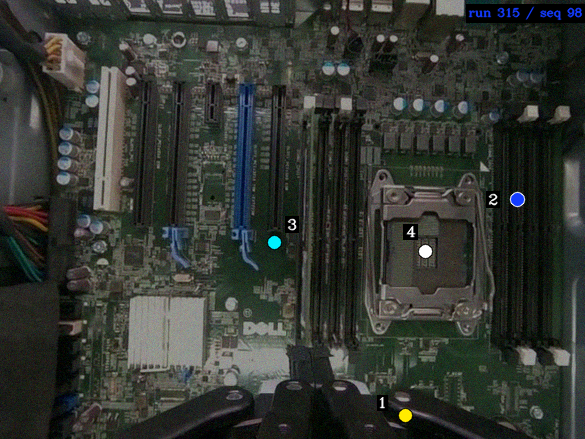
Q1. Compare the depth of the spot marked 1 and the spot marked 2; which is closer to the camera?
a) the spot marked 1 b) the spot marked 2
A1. a

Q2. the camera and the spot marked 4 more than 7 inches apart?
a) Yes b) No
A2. a

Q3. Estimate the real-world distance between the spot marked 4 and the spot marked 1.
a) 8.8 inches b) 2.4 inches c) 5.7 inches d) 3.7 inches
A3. c

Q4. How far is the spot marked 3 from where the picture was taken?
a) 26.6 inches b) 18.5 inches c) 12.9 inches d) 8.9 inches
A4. d

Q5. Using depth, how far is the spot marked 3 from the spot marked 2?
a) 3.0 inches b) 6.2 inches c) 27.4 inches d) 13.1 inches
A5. b

